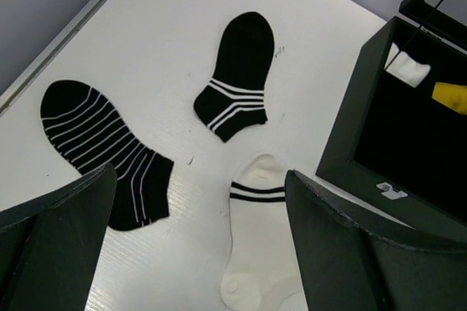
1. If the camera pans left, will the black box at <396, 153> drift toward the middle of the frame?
no
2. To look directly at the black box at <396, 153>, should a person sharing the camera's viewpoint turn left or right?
right
